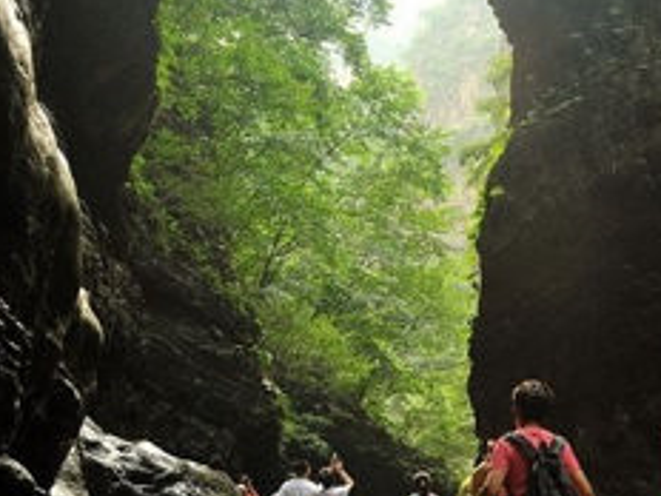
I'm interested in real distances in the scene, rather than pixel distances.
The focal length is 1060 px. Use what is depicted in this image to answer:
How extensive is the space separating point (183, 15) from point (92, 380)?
13634 millimetres

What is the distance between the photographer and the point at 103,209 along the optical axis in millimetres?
14987

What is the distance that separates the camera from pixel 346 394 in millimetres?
29666

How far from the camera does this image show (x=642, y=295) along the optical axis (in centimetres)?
1566

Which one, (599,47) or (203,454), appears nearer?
(599,47)

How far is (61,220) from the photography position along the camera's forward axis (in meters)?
7.59

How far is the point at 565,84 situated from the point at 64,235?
37.8ft

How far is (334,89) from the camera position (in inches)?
1084

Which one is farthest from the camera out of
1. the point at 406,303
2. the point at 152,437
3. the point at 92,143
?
the point at 406,303

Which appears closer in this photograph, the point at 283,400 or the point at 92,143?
the point at 92,143

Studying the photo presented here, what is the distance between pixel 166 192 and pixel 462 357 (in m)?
15.7

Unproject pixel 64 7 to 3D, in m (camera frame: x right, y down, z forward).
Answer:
(-3.00, -2.72, 11.86)

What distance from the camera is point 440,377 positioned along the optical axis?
112 ft

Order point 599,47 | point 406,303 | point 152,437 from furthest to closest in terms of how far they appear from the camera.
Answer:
point 406,303 → point 152,437 → point 599,47

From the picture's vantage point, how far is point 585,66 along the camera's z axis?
17.0 m

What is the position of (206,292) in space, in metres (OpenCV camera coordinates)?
(-2.73, 0.95, 23.63)

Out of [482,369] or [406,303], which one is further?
[406,303]

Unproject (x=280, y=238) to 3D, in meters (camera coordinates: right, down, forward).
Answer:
(-1.25, -0.27, 26.84)

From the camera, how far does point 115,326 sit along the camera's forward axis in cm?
1639

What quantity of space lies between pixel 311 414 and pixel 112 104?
16.5 metres

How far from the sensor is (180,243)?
78.1ft

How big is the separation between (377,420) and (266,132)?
34.1ft

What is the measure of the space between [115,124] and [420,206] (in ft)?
66.3
